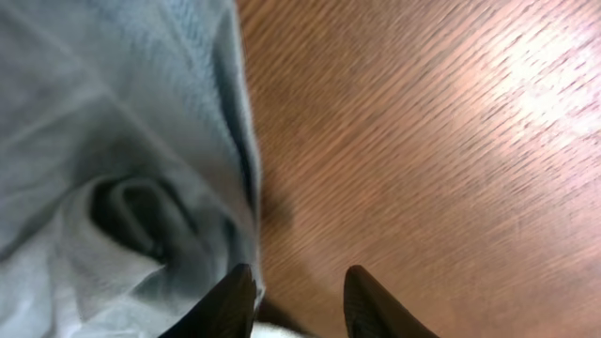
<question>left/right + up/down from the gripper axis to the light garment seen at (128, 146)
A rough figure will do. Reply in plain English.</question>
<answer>Move the gripper 0.06 metres left and 0.03 metres up.</answer>
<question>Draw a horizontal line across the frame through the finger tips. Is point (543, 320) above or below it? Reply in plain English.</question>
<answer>In the frame, point (543, 320) is below the finger tips.</answer>
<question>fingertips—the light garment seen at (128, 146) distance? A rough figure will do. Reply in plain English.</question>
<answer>0.07 metres from the fingertips.</answer>
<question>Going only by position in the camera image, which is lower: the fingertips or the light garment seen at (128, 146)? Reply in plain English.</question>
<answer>The fingertips are lower in the camera image.</answer>
